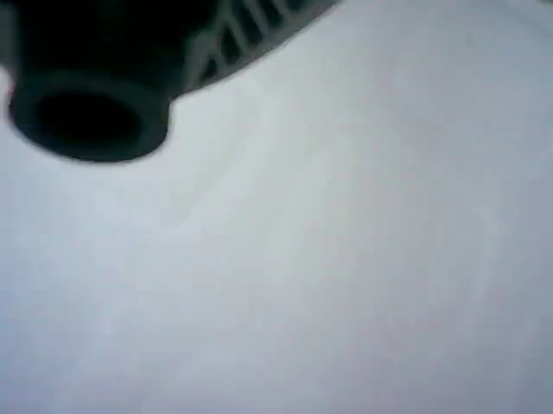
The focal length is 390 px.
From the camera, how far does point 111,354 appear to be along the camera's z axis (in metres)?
0.26

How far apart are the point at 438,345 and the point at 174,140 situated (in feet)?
0.69

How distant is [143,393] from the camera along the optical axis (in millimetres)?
271

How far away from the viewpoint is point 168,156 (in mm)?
219

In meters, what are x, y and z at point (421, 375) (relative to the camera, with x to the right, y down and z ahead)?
(0.092, 0.115, 0.266)

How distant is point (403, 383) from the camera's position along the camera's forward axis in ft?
0.88

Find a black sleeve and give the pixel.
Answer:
(86, 120)

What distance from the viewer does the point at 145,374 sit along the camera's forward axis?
26.6 cm

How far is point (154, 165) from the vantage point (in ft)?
0.72

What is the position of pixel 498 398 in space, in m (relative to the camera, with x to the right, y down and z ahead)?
(0.149, 0.134, 0.272)

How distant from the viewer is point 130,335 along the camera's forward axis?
0.26 metres

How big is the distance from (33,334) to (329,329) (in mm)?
194

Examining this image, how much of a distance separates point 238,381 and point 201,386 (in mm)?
26

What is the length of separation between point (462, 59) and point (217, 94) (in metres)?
0.13

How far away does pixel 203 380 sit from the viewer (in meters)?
0.27
